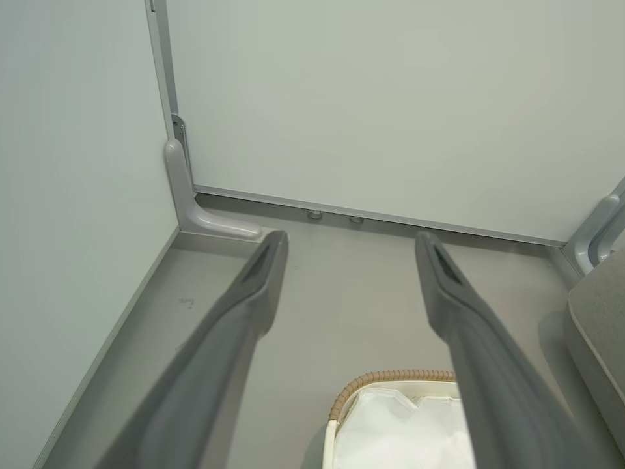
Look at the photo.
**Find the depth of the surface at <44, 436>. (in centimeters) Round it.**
Looks like 35 centimeters.

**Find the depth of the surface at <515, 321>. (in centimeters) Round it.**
Looks like 64 centimeters.

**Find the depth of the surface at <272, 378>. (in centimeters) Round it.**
Looks like 52 centimeters.

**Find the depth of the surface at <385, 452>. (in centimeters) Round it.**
Looks like 40 centimeters.

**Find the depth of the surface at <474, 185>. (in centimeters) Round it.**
Looks like 66 centimeters.

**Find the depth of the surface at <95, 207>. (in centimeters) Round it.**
Looks like 38 centimeters.

